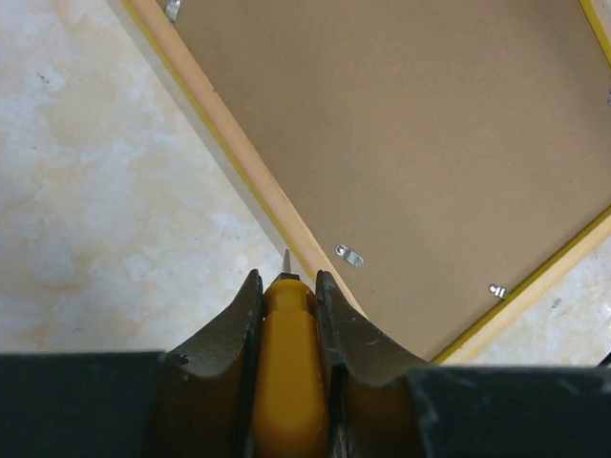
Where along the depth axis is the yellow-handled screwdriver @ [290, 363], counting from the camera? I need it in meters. 0.094
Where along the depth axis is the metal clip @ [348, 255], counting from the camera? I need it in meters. 0.305
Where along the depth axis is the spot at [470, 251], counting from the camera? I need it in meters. 0.333
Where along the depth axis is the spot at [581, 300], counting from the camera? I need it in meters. 0.377
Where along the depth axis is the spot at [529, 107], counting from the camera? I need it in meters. 0.346
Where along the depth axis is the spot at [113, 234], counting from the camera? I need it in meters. 0.266
